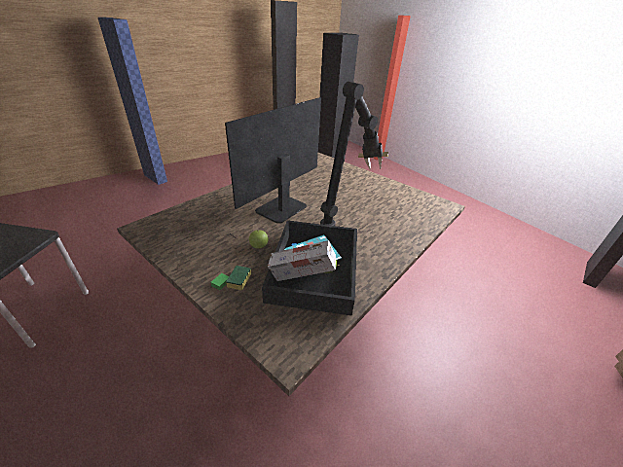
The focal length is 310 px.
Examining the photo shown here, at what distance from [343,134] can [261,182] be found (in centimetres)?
40.0

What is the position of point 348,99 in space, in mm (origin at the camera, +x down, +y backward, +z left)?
(-484, -1117, -136)

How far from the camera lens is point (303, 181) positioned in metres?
1.787

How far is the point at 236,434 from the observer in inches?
52.52

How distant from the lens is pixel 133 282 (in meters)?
2.019

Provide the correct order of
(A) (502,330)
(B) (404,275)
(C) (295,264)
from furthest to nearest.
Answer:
(B) (404,275)
(A) (502,330)
(C) (295,264)

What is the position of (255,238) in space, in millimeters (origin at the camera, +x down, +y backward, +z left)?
(21, -1228, 223)

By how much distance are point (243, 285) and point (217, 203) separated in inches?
23.91

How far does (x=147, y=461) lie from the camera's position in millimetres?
1241

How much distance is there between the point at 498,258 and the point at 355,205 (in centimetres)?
151.2

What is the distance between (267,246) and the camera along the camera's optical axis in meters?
1.287

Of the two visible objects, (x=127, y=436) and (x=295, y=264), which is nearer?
(x=295, y=264)

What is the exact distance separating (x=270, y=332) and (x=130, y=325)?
1.226 m

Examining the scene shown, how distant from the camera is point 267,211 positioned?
148.8cm

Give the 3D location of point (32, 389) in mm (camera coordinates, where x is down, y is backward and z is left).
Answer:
(731, -1445, 1305)

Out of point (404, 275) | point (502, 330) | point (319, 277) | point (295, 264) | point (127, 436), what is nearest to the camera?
point (295, 264)

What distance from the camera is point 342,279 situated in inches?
45.08

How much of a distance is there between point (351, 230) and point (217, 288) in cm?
57.6

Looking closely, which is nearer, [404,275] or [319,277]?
[319,277]

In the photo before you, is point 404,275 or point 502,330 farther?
point 404,275

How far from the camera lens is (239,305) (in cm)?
102.7

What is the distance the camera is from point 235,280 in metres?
1.078

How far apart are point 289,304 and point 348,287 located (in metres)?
0.227
